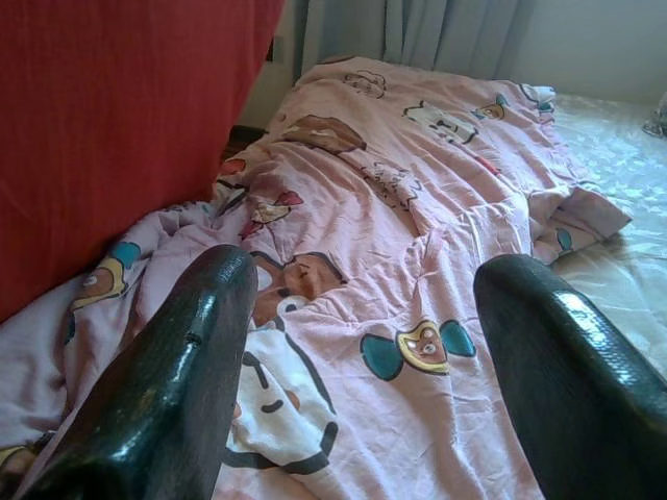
What's the depth of the surface at x=637, y=308 in this frame?
(1) 61.0cm
(2) 127.3cm
-> (1) 61.0cm
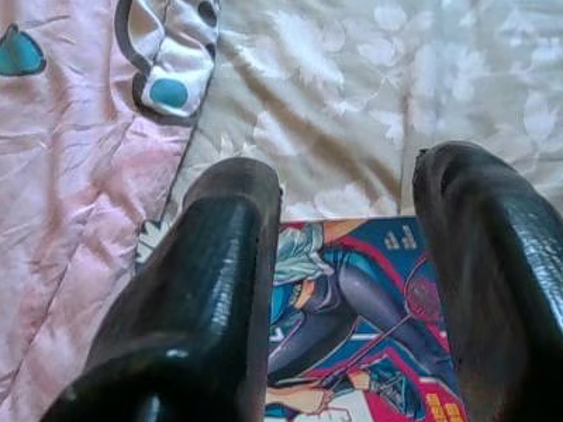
What's the depth of the comic seen at x=361, y=349 in this frame?
(1) 31.6cm
(2) 15.8cm
-> (1) 31.6cm
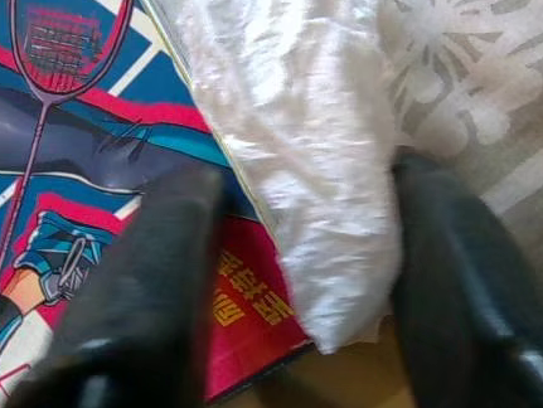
What's the depth of the surface at x=168, y=169 in this frame?
(1) 11.1cm
(2) 5.5cm
(3) 2.7cm
(4) 22.3cm
-> (1) 11.1cm
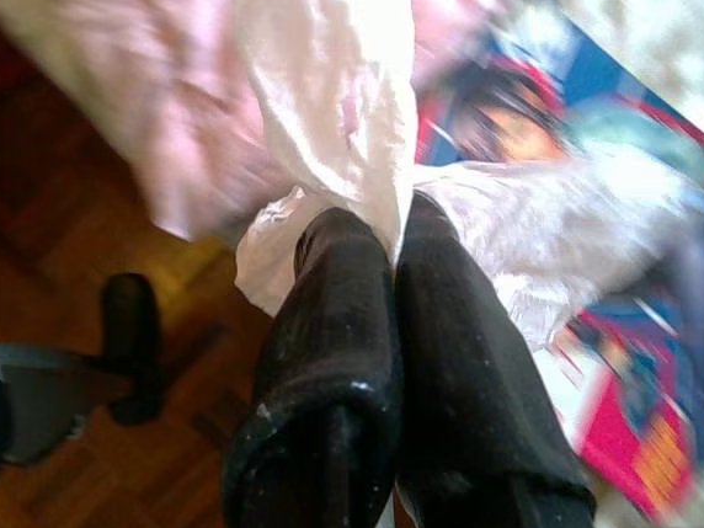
What's the depth of the brown wooden block floor seen at x=58, y=243 in this frame?
(1) 87.8cm
(2) 49.8cm
-> (1) 87.8cm
